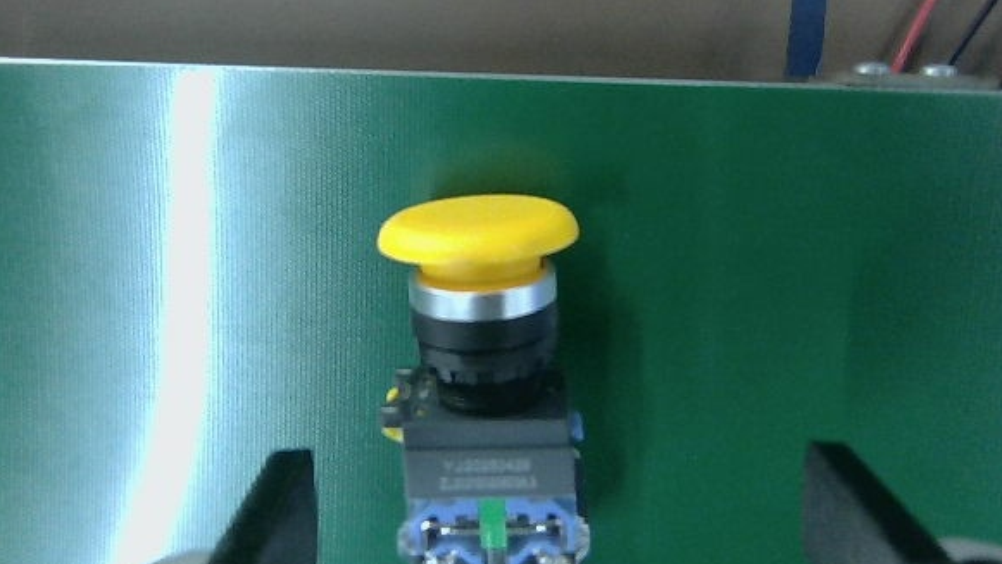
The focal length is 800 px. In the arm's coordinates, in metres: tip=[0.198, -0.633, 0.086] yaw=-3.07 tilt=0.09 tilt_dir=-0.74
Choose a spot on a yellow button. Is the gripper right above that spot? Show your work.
Yellow button: at (469, 244)
Spot straight below the gripper: (555, 470)
Error right in the picture ≈ -0.016 m
Error up in the picture ≈ 0.046 m
Picture right, in the arm's axes = (cos(yaw), sin(yaw)) = (cos(-3.07), sin(-3.07)) = (-0.997, -0.072)
Picture up, in the arm's axes = (-sin(yaw), cos(yaw)) = (0.072, -0.997)
Move = error right · picture right + error up · picture up = -0.016 · (-0.997, -0.072) + 0.046 · (0.072, -0.997) = (0.019, -0.045) m
New position = tip + move = (0.198, -0.633) + (0.019, -0.045) = (0.217, -0.678) m
Length of the move = √(0.019² + (-0.045)²) = 0.049 m
Lined up (within 0.02 m)? 0.049 ≥ 0.02, so no
